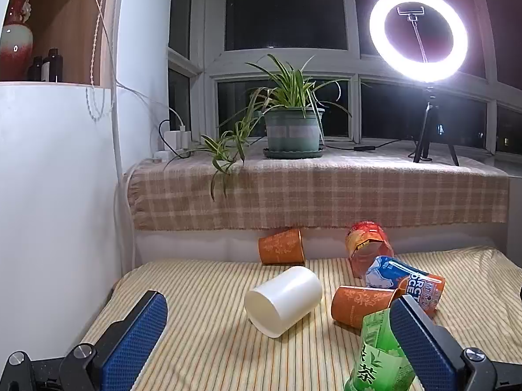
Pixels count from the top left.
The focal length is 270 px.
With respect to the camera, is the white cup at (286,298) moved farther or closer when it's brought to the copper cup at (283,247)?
farther
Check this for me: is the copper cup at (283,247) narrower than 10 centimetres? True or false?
true
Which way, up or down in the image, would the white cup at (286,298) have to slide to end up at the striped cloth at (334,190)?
up
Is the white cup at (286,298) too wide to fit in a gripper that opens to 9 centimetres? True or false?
false
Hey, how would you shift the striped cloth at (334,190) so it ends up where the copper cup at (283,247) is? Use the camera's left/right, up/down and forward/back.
left: 10.1 centimetres, down: 11.0 centimetres, back: 1.3 centimetres
